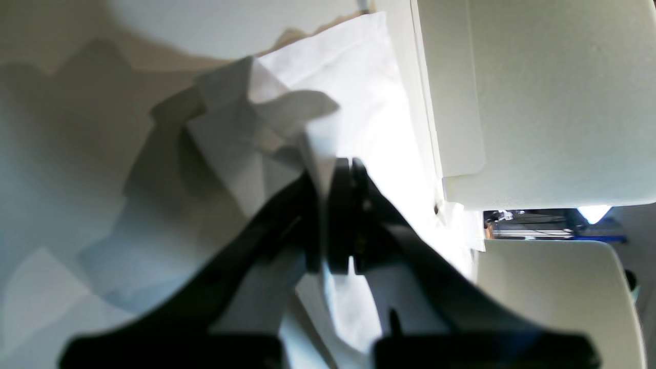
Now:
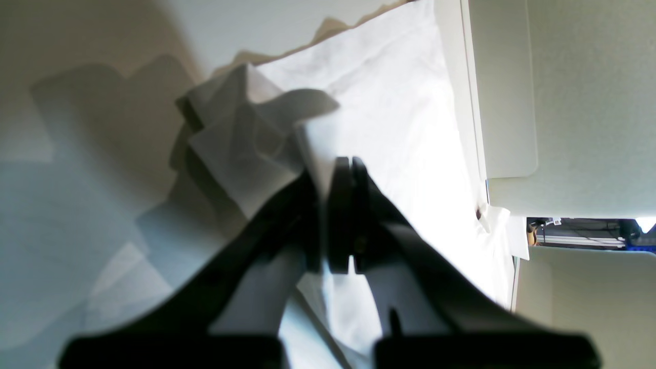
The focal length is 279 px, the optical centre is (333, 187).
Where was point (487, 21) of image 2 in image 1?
[436, 33]
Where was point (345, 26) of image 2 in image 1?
[304, 35]
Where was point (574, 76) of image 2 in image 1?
[511, 82]
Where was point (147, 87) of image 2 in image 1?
[117, 84]
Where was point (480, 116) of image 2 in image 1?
[434, 119]
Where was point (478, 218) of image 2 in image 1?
[436, 213]
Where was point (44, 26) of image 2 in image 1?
[19, 26]
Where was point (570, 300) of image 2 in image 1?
[522, 287]
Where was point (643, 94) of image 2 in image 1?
[568, 98]
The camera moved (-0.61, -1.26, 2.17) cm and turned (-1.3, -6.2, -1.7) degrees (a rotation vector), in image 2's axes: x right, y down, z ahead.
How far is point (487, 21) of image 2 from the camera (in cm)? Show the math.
Match in image 1: (436, 33)
Lens distortion: small
Corrected for the turn = (436, 33) rotated by (1.3, 6.2, 1.7) degrees = (479, 21)
Parallax in x = 479 - 487 = -8 px, too small to triangulate
Estimated depth ≈ 54.0 cm
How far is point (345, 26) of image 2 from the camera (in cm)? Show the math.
Match in image 1: (304, 35)
Lens distortion: small
Corrected for the turn = (304, 35) rotated by (1.3, 6.2, 1.7) degrees = (339, 27)
Parallax in x = 339 - 345 = -6 px, too small to triangulate
Estimated depth ≈ 26.6 cm
